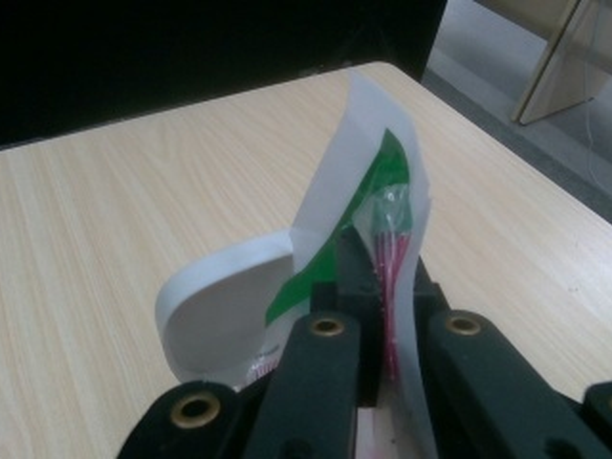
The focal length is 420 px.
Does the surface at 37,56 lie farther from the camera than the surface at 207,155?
yes
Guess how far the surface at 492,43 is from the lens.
Looks like 2165 mm.
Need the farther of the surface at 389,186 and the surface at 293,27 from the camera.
The farther one is the surface at 293,27.
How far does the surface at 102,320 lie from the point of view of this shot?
Estimated at 312 mm.
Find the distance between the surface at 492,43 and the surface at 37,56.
About 2164 mm, straight-line.
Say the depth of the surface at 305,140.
Around 467 mm.
